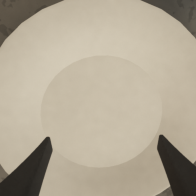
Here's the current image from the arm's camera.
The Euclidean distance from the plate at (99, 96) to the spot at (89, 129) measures 4 centimeters.
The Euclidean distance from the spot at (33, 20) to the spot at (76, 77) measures 7 centimeters.
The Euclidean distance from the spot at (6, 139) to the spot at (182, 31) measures 21 centimeters.
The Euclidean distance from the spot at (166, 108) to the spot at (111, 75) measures 8 centimeters.
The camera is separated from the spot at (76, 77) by 19 centimeters.
